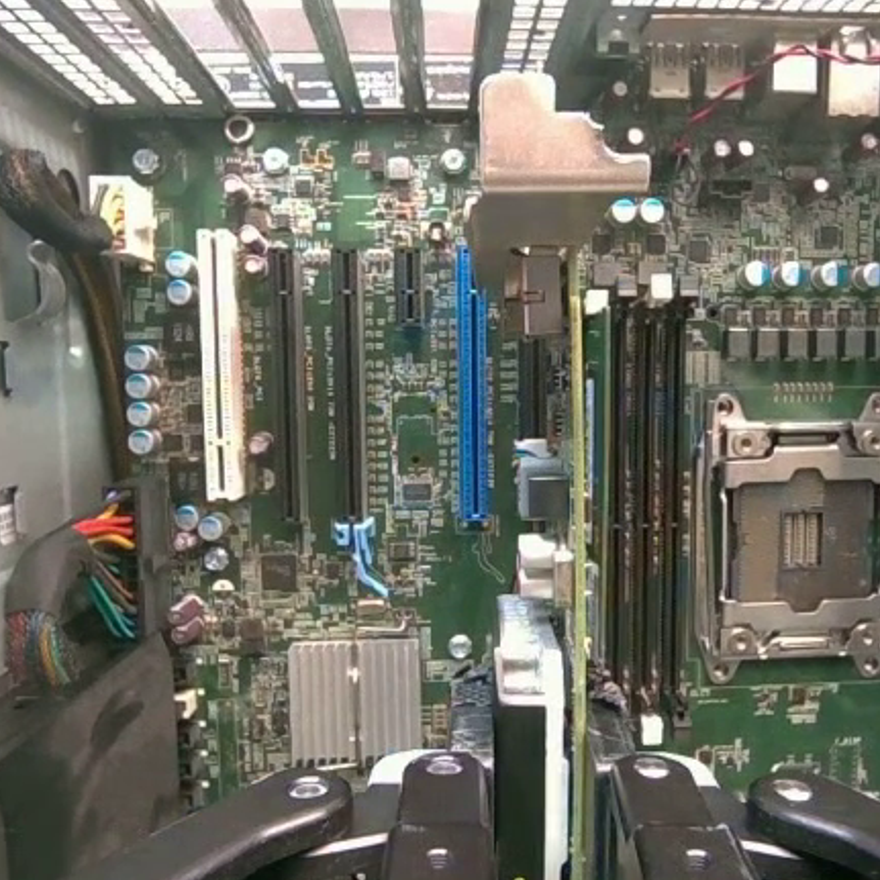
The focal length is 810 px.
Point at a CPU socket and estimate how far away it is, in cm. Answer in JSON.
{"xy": [797, 505], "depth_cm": 28.2}
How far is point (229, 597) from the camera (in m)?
0.274
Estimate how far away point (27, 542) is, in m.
0.217
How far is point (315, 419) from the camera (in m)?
0.271
